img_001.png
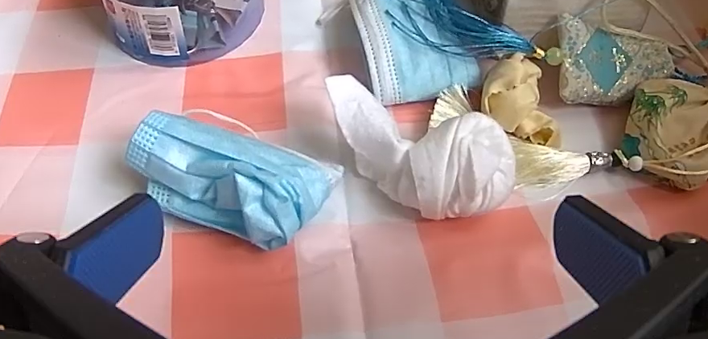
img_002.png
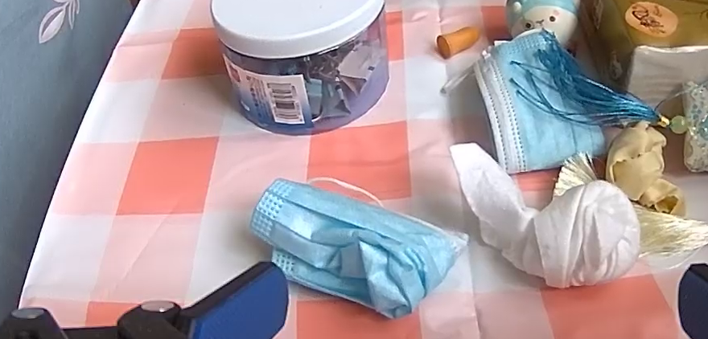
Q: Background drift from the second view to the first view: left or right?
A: left
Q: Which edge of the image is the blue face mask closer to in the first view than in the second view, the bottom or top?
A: top
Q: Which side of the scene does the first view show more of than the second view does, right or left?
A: right
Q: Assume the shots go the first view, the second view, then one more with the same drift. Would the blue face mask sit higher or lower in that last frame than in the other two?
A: lower
